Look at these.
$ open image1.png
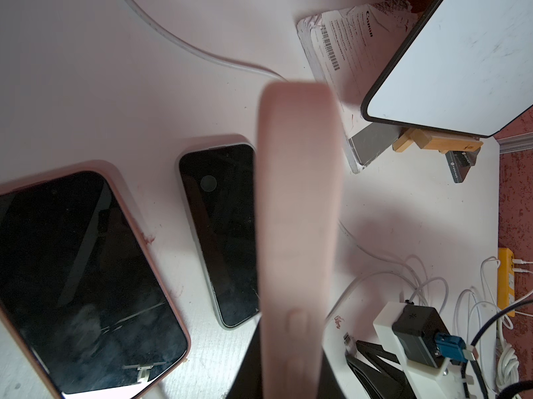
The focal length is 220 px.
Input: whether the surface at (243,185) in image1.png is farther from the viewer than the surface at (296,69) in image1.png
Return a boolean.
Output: False
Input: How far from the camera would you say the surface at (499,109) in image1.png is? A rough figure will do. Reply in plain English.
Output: Close to 33 cm.
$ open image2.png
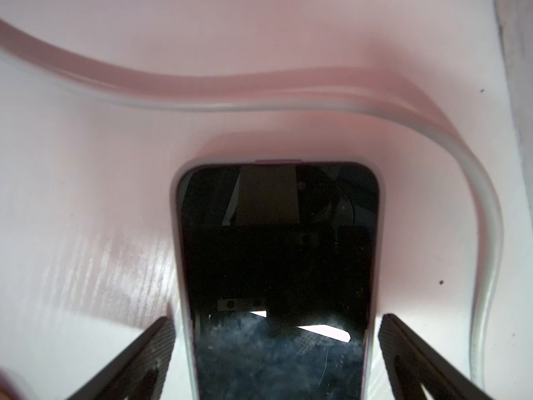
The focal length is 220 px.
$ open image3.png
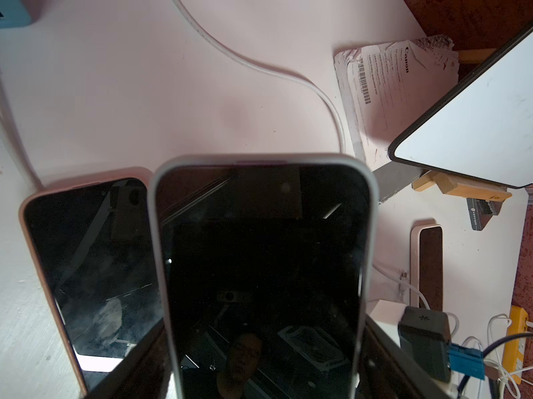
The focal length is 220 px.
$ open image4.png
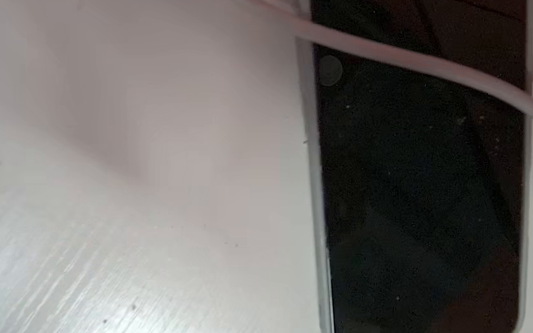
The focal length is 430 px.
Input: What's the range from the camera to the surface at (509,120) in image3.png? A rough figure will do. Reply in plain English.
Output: Somewhere near 23 cm.
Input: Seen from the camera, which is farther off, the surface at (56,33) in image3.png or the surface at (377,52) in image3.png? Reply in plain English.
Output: That would be the surface at (377,52) in image3.png.
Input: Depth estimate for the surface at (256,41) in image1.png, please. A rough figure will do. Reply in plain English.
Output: About 23 cm.
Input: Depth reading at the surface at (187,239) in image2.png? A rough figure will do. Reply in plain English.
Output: The surface at (187,239) in image2.png sits about 9 cm away.
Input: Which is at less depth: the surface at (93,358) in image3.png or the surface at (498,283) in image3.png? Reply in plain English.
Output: The surface at (93,358) in image3.png sits closer.
